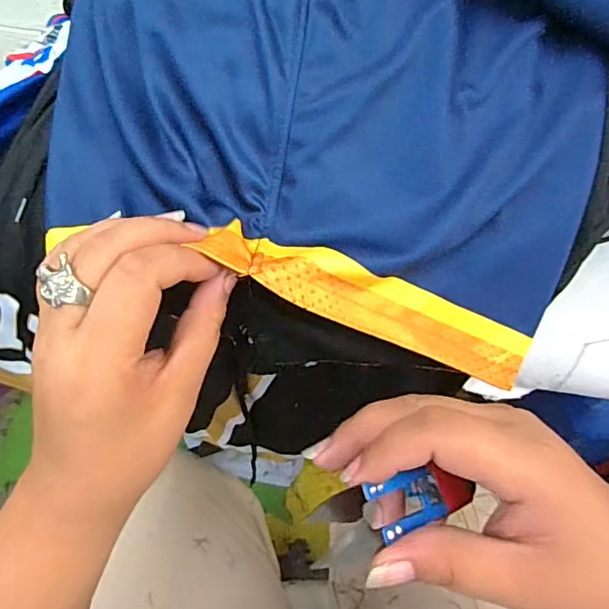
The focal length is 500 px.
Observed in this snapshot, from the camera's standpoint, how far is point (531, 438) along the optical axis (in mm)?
221

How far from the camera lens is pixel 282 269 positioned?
0.228 m

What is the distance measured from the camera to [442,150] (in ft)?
0.825

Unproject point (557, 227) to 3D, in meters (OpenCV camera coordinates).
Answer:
(0.137, -0.046, 0.275)

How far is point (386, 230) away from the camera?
0.837 feet

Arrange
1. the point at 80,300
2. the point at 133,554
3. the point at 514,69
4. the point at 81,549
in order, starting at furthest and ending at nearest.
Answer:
the point at 133,554
the point at 514,69
the point at 81,549
the point at 80,300

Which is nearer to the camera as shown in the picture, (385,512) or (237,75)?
(237,75)

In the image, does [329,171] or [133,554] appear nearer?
[329,171]

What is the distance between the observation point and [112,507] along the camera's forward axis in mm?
226

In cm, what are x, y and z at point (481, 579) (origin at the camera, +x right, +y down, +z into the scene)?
(6.5, 9.8, 21.6)

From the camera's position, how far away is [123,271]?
0.193 meters

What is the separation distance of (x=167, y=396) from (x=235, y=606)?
0.339 m

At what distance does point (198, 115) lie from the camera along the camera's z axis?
9.45 inches

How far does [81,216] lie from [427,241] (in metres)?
0.189

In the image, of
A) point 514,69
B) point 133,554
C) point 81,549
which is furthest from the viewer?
point 133,554

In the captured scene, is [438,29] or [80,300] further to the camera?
[438,29]

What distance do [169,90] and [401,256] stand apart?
0.147m

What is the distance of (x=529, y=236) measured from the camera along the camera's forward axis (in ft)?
0.897

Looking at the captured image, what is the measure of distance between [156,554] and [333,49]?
0.450 meters

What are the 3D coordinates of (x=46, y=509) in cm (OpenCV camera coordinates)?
(-10.6, 7.9, 22.2)

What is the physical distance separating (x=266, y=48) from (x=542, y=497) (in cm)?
22.4

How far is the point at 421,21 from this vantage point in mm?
235

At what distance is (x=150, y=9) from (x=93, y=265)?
14.4 centimetres
